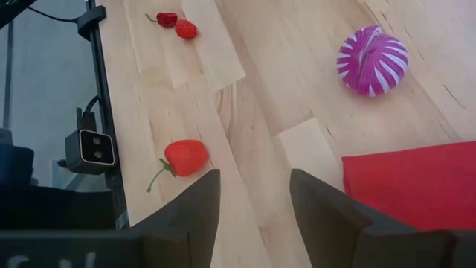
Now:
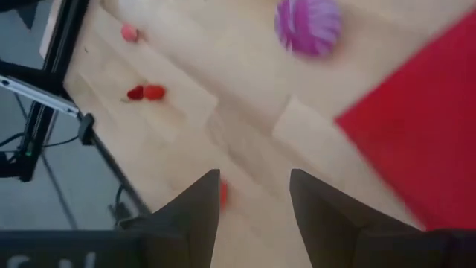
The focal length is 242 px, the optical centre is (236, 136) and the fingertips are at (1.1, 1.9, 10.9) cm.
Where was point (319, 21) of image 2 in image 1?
[384, 68]
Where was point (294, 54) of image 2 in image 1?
[342, 82]
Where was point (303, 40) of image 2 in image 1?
[363, 76]
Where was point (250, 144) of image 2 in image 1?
[252, 131]
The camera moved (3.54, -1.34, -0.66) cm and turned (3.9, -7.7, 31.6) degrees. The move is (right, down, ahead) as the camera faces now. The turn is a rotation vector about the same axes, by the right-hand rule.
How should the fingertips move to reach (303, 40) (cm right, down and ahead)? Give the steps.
In image 1: (363, 76)
Lens distortion: small
With the camera's turn undone = (363, 76) rotated by (-3.9, 7.7, -31.6) degrees = (352, 20)
Disparity in x = 352 - 303 = 49 px
Pixels from centre = 352 - 236 = 116 px
Depth = (focal length · move right - pixels from centre · move ahead) / disparity = (242 · 3.54 - 116 · (-0.66)) / 49 = (856.68 - (-76.56)) / 49 = 933.24 / 49 = 19.0 cm
Right of the camera = (x - centre x) · depth / focal length = (303 - 236) · 19.0 / 242 = 5.3 cm
Down from the camera = (y - centre y) · depth / focal length = (40 - 136) · 19.0 / 242 = -7.5 cm
Offset = (right, down, depth) - fingertips = (5.3, -7.5, 19.0) - (1.1, 1.9, 10.9) = (4.2, -9.4, 8.1) cm
If I closed now, would that point be between the fingertips? no
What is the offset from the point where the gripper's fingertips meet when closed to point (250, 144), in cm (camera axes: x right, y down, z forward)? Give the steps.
In image 1: (252, 131)
Lens distortion: small
With the camera's turn undone = (252, 131) rotated by (-3.9, 7.7, -31.6) degrees = (283, 130)
Disparity in x = 283 - 250 = 33 px
Pixels from centre = 283 - 236 = 47 px
Depth = (focal length · move right - pixels from centre · move ahead) / disparity = (242 · 3.54 - 47 · (-0.66)) / 33 = (856.68 - (-31.02)) / 33 = 887.7 / 33 = 26.9 cm
Right of the camera = (x - centre x) · depth / focal length = (250 - 236) · 26.9 / 242 = 1.6 cm
Down from the camera = (y - centre y) · depth / focal length = (144 - 136) · 26.9 / 242 = 0.9 cm
Offset = (right, down, depth) - fingertips = (1.6, 0.9, 26.9) - (1.1, 1.9, 10.9) = (0.5, -1.0, 16.0) cm
If I closed now, would that point be between the fingertips? no
